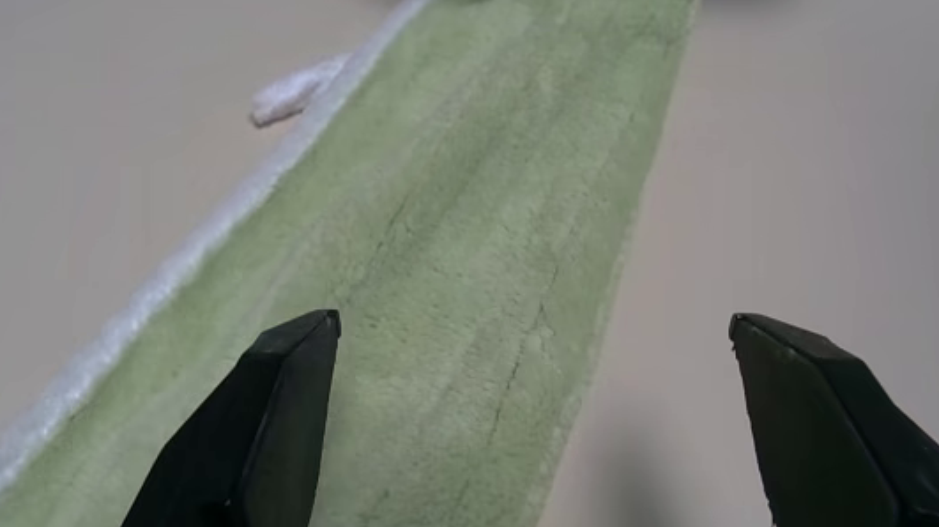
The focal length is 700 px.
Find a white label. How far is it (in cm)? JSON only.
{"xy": [296, 91], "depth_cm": 25.3}
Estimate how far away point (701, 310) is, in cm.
19.2
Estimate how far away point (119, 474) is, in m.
0.151
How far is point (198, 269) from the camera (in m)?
0.190
